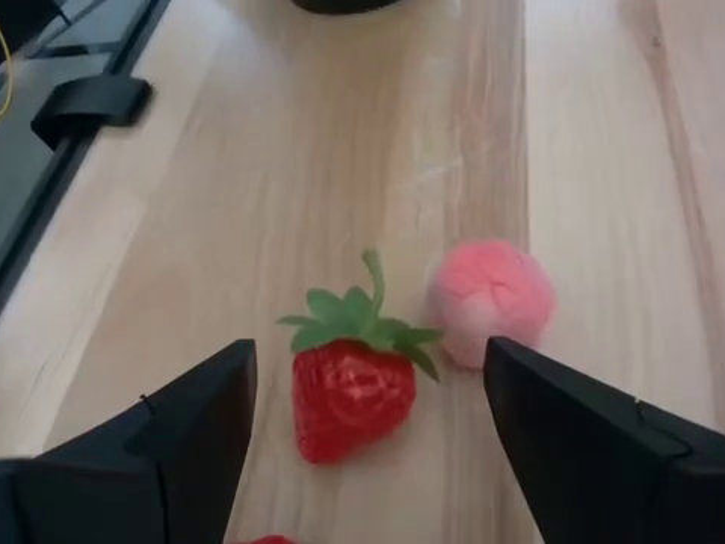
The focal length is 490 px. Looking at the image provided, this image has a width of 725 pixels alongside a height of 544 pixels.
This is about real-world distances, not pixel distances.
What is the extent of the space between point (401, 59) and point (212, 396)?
174 millimetres

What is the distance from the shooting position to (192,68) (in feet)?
0.743

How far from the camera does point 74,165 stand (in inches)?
8.05

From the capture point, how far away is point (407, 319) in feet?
0.474

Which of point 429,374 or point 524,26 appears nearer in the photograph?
point 429,374

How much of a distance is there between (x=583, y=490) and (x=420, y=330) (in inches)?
2.65

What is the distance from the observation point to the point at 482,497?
11.8cm

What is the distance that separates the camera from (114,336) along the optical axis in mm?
156

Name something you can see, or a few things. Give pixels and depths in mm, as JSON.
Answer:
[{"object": "strawberry", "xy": [352, 384], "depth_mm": 120}]

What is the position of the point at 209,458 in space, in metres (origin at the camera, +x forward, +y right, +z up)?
(0.073, -0.024, -0.029)

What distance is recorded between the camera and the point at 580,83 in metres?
0.181

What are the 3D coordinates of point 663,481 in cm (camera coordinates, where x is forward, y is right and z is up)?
(6.0, 3.5, -2.5)

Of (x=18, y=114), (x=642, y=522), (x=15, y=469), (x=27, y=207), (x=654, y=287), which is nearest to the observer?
(x=15, y=469)

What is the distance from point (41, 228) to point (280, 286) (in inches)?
4.37

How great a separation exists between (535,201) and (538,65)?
0.213 ft

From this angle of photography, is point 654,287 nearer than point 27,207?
Yes

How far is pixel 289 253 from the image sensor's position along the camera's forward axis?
0.535ft

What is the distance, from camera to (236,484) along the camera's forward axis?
88 mm
